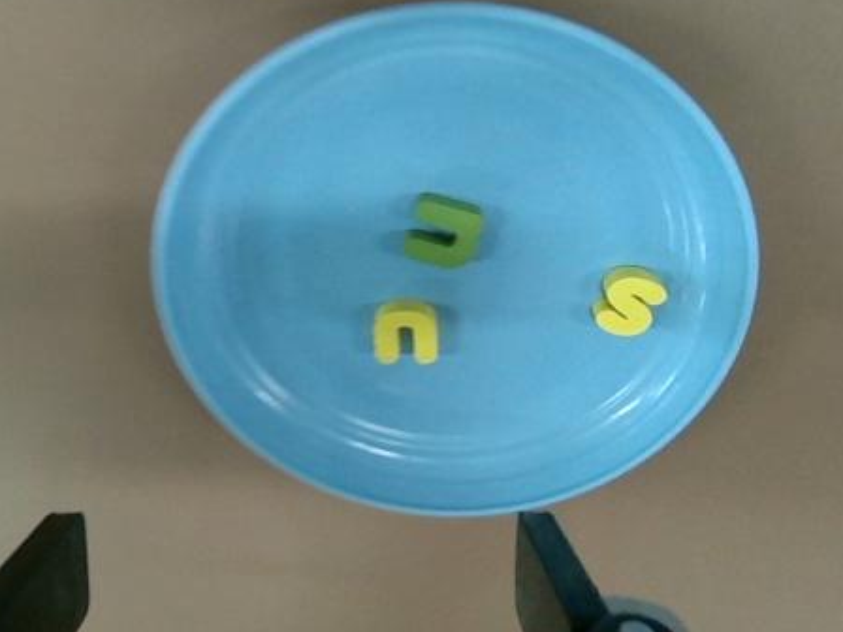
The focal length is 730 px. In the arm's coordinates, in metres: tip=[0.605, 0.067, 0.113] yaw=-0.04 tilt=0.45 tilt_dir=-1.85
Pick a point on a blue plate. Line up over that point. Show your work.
Blue plate: pixel (508, 111)
Going straight down, the gripper lands at: (355, 270)
Offset right in the image ~ 0.049 m
Offset up in the image ~ 0.059 m
Image right, in the arm's axes = (cos(yaw), sin(yaw)) = (cos(-0.04), sin(-0.04)) = (0.999, -0.040)
Image up, in the arm's axes = (-sin(yaw), cos(yaw)) = (0.040, 0.999)
Move = offset right * image right + offset up * image up = 0.049 * (0.999, -0.040) + 0.059 * (0.040, 0.999) = (0.051, 0.057) m
Target = tip + move = (0.605, 0.067) + (0.051, 0.057) = (0.656, 0.124) m
Length of the move = sqrt(0.051**2 + 0.057**2) = 0.076 m
Lined up before the move (within 0.02 m)? 0.076 >= 0.02, so no
